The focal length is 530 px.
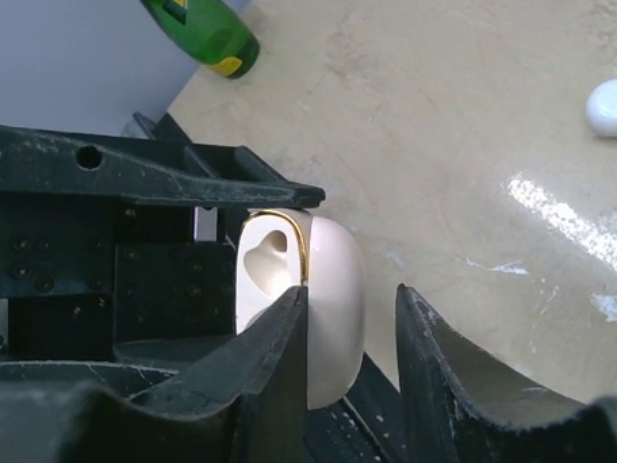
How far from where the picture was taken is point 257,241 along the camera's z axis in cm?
15.7

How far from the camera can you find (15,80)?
0.629m

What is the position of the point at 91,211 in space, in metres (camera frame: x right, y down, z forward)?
(-0.082, -0.007, 0.210)

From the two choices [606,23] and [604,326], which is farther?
[606,23]

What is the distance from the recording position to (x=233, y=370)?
0.087 metres

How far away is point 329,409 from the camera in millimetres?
405

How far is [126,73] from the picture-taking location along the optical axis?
2.245 ft

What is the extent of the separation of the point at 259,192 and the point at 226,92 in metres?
0.489

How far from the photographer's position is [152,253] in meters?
0.219

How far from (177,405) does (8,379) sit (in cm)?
14.7

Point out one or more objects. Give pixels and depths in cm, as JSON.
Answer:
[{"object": "table", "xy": [483, 61], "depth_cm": 42.7}]

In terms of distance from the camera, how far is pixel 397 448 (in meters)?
0.366

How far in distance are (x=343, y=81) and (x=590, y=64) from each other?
22.8cm

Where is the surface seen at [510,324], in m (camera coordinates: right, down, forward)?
(0.135, 0.062, 0.346)

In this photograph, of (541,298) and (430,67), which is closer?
(541,298)

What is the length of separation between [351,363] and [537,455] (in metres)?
0.118

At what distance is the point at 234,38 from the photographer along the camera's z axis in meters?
0.583

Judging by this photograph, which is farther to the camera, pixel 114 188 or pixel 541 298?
pixel 541 298
